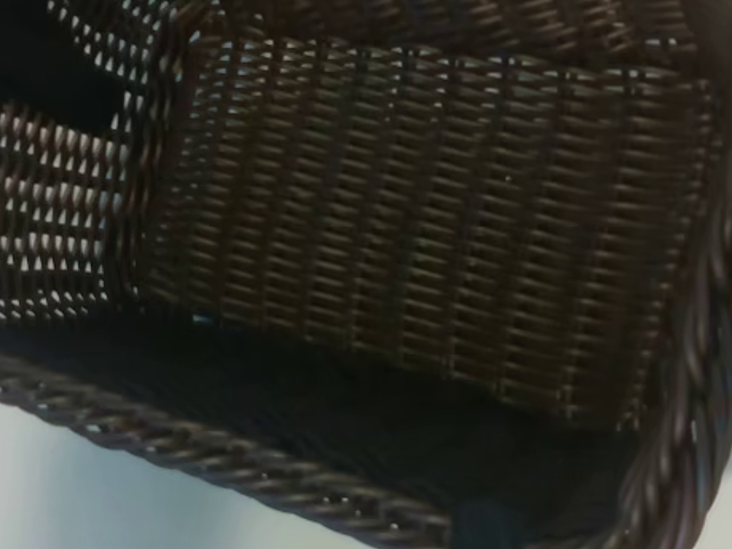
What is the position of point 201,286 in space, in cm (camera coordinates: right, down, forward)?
(-7.3, 0.5, 36.0)

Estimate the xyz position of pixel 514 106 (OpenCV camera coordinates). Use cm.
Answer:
(5.8, -6.6, 32.3)

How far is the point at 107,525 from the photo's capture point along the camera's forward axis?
1.227 ft

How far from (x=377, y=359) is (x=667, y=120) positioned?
138 millimetres

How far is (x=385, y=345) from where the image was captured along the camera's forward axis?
1.052 ft

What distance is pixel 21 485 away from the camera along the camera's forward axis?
40.5 cm

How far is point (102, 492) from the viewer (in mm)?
383

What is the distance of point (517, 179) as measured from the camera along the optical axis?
316 mm

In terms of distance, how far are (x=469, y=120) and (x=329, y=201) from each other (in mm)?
68

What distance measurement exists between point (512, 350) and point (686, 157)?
91mm

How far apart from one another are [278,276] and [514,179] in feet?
0.349

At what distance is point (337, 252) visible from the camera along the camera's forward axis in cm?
34.1

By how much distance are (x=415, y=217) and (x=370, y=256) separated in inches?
0.94

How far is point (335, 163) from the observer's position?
0.352 m

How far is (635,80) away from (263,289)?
168 mm

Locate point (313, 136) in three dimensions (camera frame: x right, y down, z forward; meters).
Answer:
(-0.023, -0.061, 0.359)

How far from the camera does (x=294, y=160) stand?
36.0 cm

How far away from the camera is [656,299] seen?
11.15 inches
